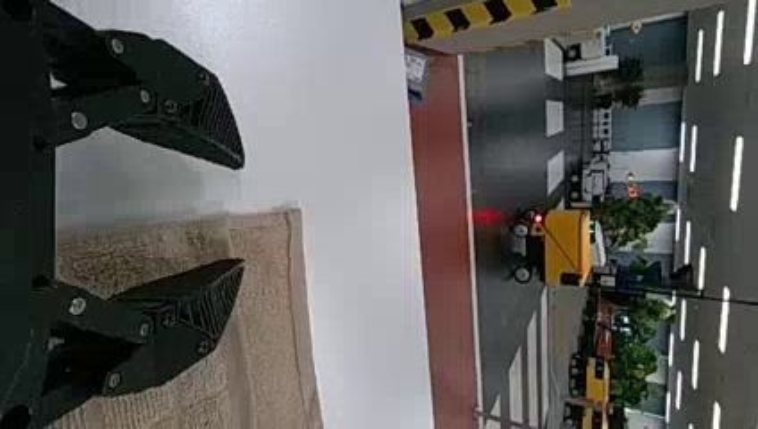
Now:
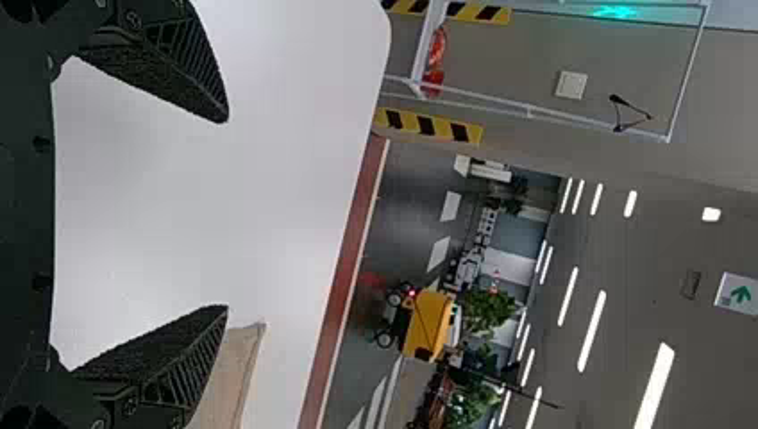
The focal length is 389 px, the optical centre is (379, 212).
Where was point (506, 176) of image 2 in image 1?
[612, 62]
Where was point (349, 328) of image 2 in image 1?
[480, 271]
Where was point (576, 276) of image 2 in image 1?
[742, 147]
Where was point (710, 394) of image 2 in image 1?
out of view
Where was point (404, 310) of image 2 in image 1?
[535, 237]
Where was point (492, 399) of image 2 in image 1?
[664, 313]
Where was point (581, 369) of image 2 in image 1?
out of view
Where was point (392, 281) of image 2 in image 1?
[512, 212]
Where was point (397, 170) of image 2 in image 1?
[480, 90]
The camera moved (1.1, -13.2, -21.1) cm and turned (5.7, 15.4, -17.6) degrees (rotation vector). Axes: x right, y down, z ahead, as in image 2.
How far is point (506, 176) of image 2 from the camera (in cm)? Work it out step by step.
In image 1: (612, 62)
Lens distortion: small
Corrected for the turn = (612, 62) rotated by (-5.7, -15.4, 17.6) degrees = (508, 171)
Parallax in y = 171 - 176 = -5 px, too small to triangulate
Depth by eye ≈ 898.4 cm
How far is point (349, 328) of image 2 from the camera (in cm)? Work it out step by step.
In image 1: (480, 271)
Lens distortion: small
Corrected for the turn = (480, 271) rotated by (-5.7, -15.4, 17.6) degrees = (348, 321)
Parallax in y = 321 - 328 = -7 px, too small to triangulate
Depth by eye ≈ 361.5 cm
